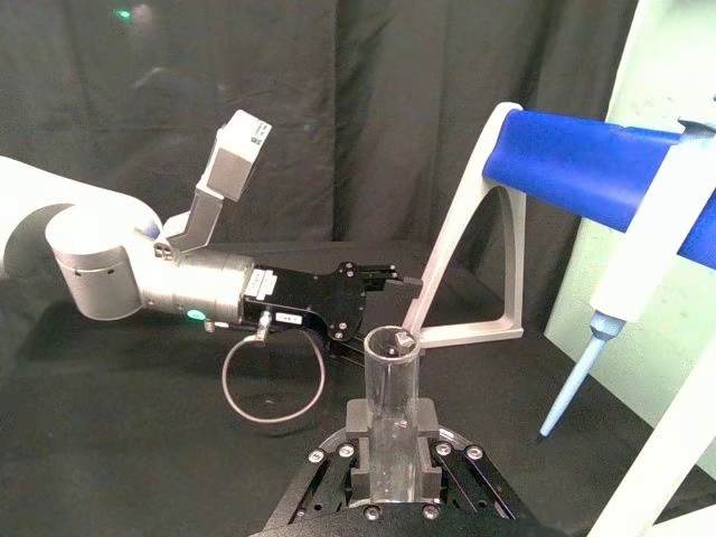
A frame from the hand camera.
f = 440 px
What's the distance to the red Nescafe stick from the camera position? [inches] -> This image doesn't seem to have a red Nescafe stick in it.
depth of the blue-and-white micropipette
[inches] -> 9.9 inches
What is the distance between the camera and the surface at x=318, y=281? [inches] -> 14.8 inches
